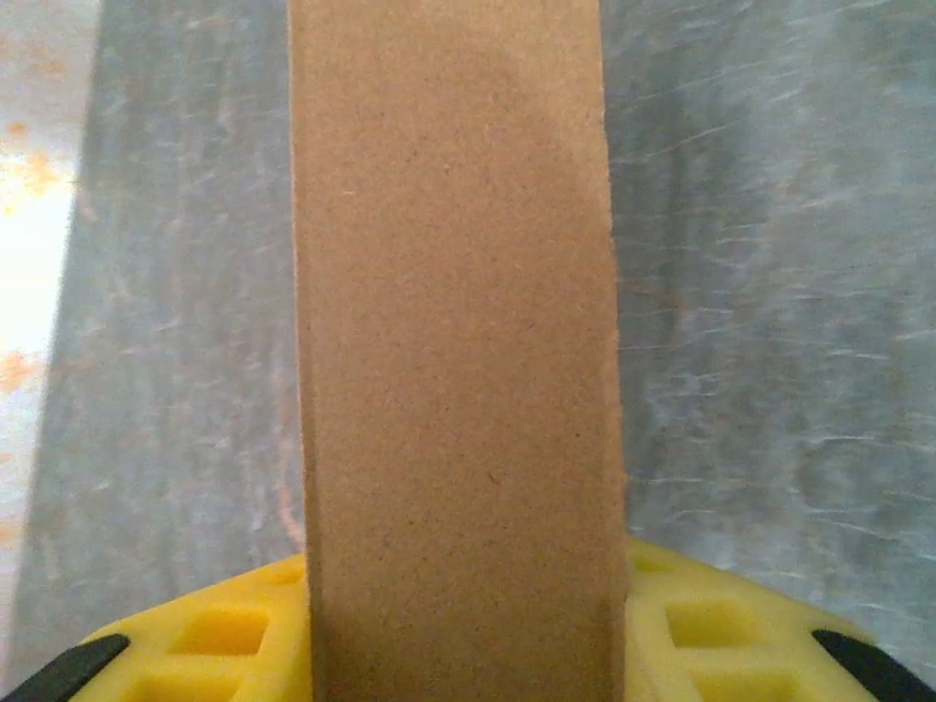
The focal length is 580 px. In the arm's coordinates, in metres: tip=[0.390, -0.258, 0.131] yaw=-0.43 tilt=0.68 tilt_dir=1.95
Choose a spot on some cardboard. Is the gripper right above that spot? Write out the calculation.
Cardboard: at (457, 296)
Going straight down, the gripper lands at: (649, 451)
Offset right in the image: about 0.010 m, after correcting for the viewing angle (in raw pixels, the point is left of the landing spot)
Offset up in the image: about 0.042 m
Image right, in the arm's axes = (cos(yaw), sin(yaw)) = (cos(-0.43), sin(-0.43)) = (0.909, -0.417)
Image up, in the arm's axes = (-sin(yaw), cos(yaw)) = (0.417, 0.909)
Move = offset right * image right + offset up * image up = 0.010 * (0.909, -0.417) + 0.042 * (0.417, 0.909) = (0.027, 0.034) m
Target = tip + move = (0.390, -0.258) + (0.027, 0.034) = (0.417, -0.224) m
Distance to move = sqrt(0.027^2 + 0.034^2) = 0.043 m
Lined up (within 0.02 m)? 0.043 >= 0.02, so no
